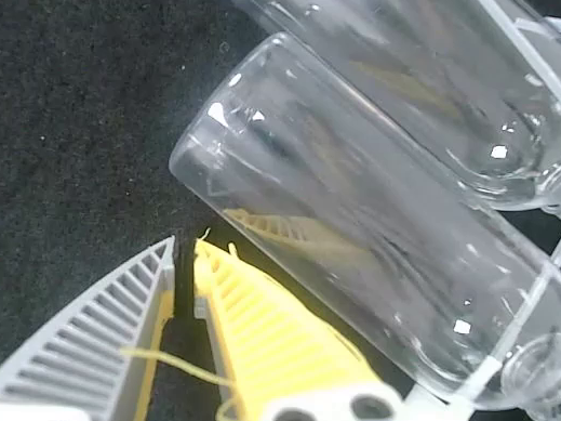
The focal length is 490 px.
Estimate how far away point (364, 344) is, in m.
0.136
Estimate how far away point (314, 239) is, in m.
0.132
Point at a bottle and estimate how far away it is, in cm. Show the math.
Pixel: (290, 153)
Endpoints: (338, 312), (452, 177)
Size in pixels = √((452 − 338)² + (312 − 177)²) = 177 px
Actual size ≈ 4.7 cm
Depth = focal length × actual size / size in pixels = 490 × 4.7 / 177 = 13.0 cm
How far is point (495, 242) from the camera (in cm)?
12.8
